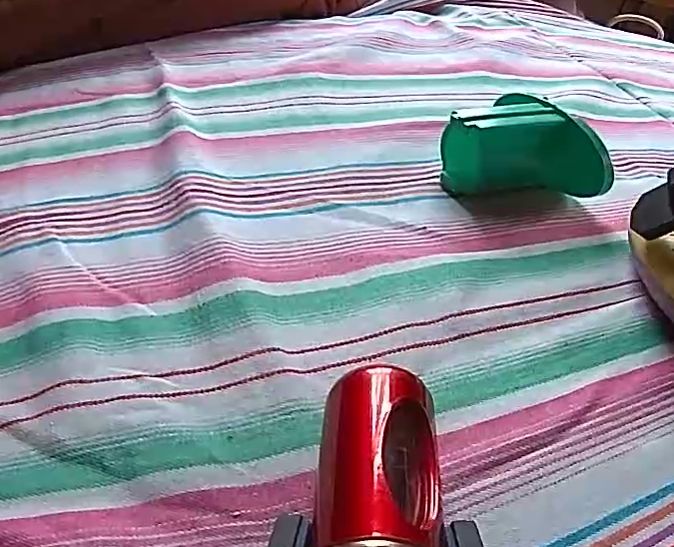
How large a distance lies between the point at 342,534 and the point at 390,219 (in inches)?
5.78

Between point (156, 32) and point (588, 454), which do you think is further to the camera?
point (156, 32)

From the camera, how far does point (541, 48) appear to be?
459mm

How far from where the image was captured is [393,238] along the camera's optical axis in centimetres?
21.7

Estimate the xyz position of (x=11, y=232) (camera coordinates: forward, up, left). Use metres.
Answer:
(0.201, 0.019, 0.118)

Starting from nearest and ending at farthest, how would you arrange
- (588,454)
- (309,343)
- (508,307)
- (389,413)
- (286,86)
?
(389,413), (588,454), (309,343), (508,307), (286,86)

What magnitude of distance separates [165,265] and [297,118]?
0.13 m

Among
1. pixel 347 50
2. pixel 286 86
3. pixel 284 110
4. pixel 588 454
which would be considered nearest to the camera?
pixel 588 454

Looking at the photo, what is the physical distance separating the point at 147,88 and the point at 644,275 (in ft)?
0.86

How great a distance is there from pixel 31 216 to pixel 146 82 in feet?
0.47

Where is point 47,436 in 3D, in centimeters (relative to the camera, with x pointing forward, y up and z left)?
(13.2, -3.7, 7.0)

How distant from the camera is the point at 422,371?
0.16 m

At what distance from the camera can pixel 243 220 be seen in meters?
0.22

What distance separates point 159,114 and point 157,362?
0.566 ft

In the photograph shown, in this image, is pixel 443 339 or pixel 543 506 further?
pixel 443 339

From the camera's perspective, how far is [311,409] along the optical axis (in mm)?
147

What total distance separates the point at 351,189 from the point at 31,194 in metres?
0.13

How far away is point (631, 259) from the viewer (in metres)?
0.22

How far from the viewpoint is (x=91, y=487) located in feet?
0.40

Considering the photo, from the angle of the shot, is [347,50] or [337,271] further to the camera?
[347,50]

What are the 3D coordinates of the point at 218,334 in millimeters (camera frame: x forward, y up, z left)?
(167, -16, 33)

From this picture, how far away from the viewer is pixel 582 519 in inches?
4.94

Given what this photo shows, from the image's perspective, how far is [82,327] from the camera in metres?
0.16
